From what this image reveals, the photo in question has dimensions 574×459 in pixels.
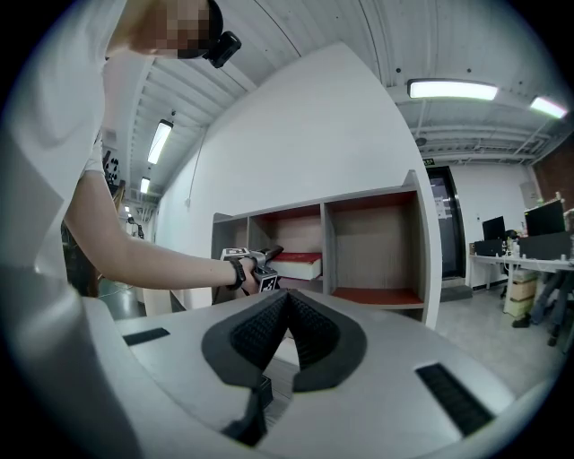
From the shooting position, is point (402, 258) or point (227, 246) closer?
point (402, 258)

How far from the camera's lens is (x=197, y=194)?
125.7 centimetres

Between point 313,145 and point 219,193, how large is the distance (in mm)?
780

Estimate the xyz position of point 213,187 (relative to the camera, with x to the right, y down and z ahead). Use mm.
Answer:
(-636, -332, 1040)

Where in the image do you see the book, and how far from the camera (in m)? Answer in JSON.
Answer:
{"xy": [295, 264], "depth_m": 0.337}

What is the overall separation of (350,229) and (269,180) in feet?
1.54

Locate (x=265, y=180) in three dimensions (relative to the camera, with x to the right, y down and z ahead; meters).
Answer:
(-0.128, -0.248, 0.699)

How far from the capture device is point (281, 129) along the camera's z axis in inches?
27.27

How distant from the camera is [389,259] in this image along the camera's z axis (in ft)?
1.16

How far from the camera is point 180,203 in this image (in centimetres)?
166.3

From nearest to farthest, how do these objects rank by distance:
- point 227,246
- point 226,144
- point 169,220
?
point 227,246 → point 226,144 → point 169,220

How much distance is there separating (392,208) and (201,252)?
4.271 feet

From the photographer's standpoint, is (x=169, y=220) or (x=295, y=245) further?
(x=169, y=220)

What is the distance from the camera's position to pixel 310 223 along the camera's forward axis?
0.52 meters

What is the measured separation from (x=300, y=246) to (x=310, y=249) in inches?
1.72

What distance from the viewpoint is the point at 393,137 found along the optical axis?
37.6 centimetres

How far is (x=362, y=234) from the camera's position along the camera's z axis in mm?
408

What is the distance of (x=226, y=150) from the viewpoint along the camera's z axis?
40.67 inches
